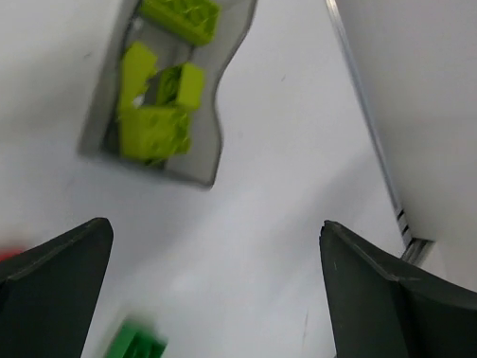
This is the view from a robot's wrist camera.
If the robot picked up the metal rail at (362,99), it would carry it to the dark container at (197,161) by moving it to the left in the frame.
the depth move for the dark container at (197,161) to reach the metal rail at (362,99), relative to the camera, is farther
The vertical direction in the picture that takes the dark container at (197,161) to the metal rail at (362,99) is up.
